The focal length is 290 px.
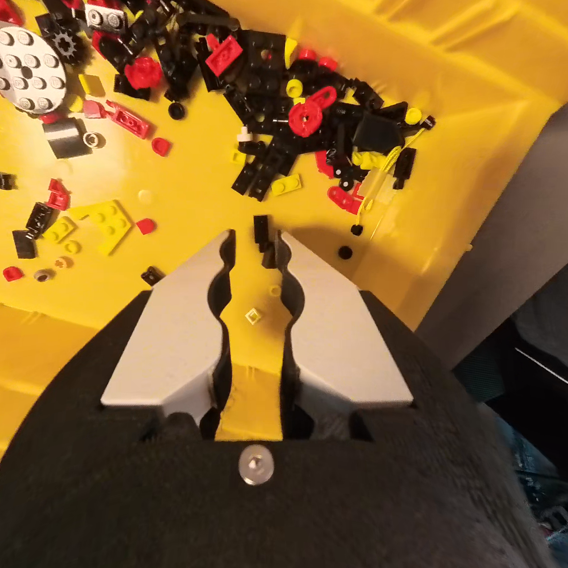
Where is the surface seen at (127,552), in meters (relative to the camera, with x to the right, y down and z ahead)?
(-0.022, 0.037, 0.042)

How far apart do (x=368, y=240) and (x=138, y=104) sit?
0.145 metres

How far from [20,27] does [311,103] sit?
129 mm

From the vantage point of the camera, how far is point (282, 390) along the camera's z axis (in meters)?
0.199

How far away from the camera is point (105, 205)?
5.76 inches

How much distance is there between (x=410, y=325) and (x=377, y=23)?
0.126 m

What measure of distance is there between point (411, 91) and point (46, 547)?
0.184m

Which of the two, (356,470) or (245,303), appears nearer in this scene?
(356,470)

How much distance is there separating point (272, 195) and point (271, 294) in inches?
2.41

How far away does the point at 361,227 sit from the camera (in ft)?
0.567

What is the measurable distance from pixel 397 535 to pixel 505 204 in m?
0.204

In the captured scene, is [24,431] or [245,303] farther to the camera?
[245,303]

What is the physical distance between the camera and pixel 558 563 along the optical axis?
1.936m

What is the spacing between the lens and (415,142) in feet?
0.532

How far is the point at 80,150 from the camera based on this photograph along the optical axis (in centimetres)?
13.4

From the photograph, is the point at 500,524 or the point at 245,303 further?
the point at 245,303

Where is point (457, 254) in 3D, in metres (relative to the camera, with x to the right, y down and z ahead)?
(0.077, -0.014, 0.139)

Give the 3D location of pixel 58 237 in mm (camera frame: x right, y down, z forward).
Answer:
(-124, -26, 149)

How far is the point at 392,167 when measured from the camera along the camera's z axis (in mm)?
166

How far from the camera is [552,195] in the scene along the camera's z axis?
19.1 cm

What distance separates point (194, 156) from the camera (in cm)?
14.6
